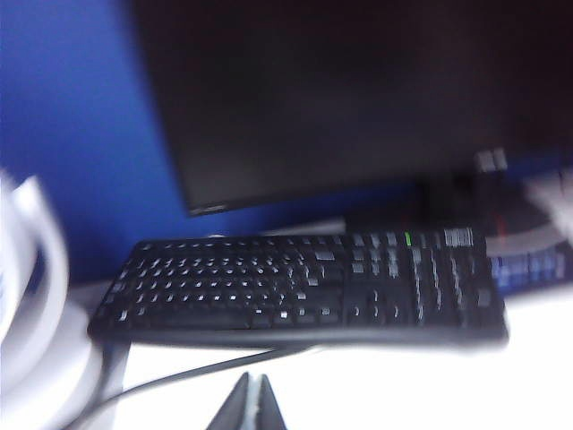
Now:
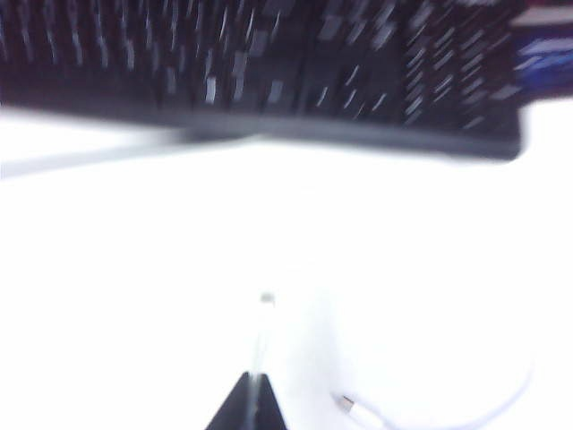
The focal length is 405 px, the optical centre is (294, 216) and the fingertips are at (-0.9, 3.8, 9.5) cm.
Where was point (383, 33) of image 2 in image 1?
[395, 267]
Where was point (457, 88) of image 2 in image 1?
[452, 298]
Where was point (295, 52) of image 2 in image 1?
[336, 287]
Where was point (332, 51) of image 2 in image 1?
[361, 283]
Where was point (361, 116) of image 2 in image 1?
[385, 324]
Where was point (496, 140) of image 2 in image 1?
[488, 330]
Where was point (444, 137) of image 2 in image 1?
[448, 332]
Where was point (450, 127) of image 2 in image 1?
[452, 325]
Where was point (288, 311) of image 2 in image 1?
out of view
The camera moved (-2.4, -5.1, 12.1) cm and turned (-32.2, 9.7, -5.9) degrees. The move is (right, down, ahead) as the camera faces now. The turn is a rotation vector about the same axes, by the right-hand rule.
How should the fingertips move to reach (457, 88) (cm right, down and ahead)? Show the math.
In image 1: (452, 298)
Lens distortion: small
With the camera's turn undone = (452, 298) rotated by (32.2, -9.7, 5.9) degrees = (383, 77)
Disparity in x = 383 - 457 = -74 px
Pixels from centre = 383 - 294 = 89 px
Depth = (focal length * move right - pixels from centre * move ahead) / disparity = (405 * (-2.4) - 89 * 12.1) / (-74) = (-972 - 1076.9) / (-74) = -2048.9 / (-74) = 27.7 cm
Right of the camera ≈ 11.0 cm
Down from the camera ≈ -8.7 cm
Offset = (right, down, depth) - fingertips = (11.0, -8.7, 27.7) - (-0.9, 3.8, 9.5) = (11.9, -12.5, 18.2) cm
Would closing now pinch that exact spot? no
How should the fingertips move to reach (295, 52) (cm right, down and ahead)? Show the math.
In image 1: (336, 287)
Lens distortion: small
With the camera's turn undone = (336, 287) rotated by (32.2, -9.7, 5.9) degrees = (271, 51)
Disparity in x = 271 - 295 = -24 px
Pixels from centre = 271 - 294 = -23 px
Depth = (focal length * move right - pixels from centre * move ahead) / disparity = (405 * (-2.4) - (-23) * 12.1) / (-24) = (-972 - (-278.3)) / (-24) = -693.7 / (-24) = 28.9 cm
Right of the camera = (x - centre x) * depth / focal length = (295 - 294) * 28.9 / 405 = 0.1 cm
Down from the camera = (y - centre y) * depth / focal length = (52 - 216) * 28.9 / 405 = -11.7 cm
Offset = (right, down, depth) - fingertips = (0.1, -11.7, 28.9) - (-0.9, 3.8, 9.5) = (1.0, -15.5, 19.4) cm
Would closing now pinch that exact spot? no
